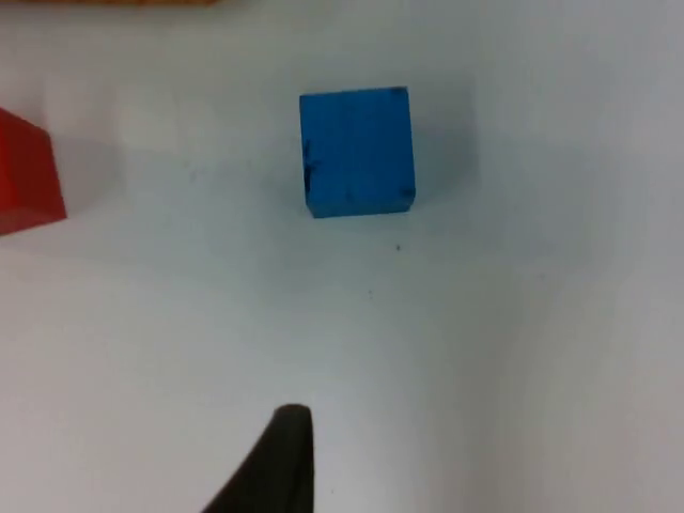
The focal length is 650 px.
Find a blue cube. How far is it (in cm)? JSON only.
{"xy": [357, 153], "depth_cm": 29.0}
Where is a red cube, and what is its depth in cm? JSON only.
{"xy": [26, 175], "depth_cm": 30.7}
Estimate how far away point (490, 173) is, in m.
0.339
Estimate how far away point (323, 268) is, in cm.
33.7
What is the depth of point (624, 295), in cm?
33.2
